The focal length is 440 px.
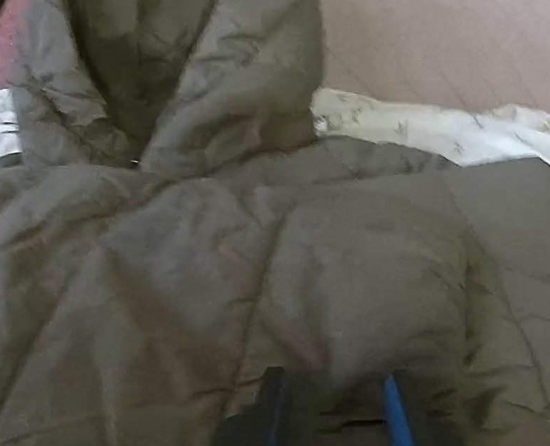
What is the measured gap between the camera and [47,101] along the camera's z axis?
0.305m

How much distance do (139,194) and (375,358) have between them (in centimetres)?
13.1

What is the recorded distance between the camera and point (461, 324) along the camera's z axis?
136 millimetres

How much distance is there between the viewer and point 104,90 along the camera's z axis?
0.350m

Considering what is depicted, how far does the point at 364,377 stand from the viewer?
0.124m

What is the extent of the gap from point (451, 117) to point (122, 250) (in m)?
0.350

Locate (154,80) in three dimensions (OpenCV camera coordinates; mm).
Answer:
(-111, -130, 371)

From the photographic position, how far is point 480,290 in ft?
0.507

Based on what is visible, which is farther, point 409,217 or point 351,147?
point 351,147

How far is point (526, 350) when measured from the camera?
0.136 m

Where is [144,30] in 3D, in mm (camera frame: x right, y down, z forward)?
(-119, -171, 348)

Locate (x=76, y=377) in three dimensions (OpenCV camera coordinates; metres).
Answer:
(-0.068, 0.049, 0.128)

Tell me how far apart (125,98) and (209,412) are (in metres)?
0.310

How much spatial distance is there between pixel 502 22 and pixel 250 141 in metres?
0.319

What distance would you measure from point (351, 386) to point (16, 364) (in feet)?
0.375

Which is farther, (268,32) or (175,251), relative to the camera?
(268,32)

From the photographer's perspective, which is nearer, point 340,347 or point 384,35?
point 340,347

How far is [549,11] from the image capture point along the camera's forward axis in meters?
0.381

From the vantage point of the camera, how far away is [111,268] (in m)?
0.162

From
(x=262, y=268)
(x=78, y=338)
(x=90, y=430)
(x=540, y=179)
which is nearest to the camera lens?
(x=90, y=430)

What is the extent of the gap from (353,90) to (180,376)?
14.14 inches

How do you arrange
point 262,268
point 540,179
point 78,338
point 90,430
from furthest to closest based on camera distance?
point 540,179, point 262,268, point 78,338, point 90,430

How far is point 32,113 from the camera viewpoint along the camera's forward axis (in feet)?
0.997
